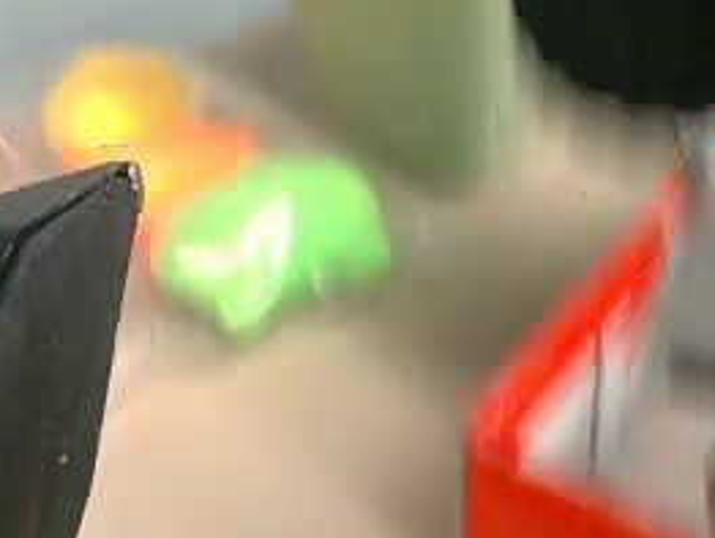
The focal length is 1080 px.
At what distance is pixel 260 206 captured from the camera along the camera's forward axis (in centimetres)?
43.9

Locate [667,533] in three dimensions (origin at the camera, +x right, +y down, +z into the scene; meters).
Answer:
(0.072, 0.061, 0.251)

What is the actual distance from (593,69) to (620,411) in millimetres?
153

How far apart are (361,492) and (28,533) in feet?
0.98

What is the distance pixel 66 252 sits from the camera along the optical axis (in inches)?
3.32

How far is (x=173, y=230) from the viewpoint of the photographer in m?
0.45

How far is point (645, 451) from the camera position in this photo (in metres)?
0.33

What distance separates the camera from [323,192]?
45.2cm

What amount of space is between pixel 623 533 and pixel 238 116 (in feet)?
1.29

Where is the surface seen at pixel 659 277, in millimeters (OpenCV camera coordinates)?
(97, 3, 341)

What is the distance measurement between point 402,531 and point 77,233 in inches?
11.14

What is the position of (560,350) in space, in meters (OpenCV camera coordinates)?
(0.056, 0.023, 0.298)

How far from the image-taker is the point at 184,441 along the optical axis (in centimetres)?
39.3

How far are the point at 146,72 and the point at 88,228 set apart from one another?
0.50 metres

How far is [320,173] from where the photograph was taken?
0.46 metres

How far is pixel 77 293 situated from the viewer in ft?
0.29

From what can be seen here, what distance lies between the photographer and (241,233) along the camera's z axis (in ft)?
1.42
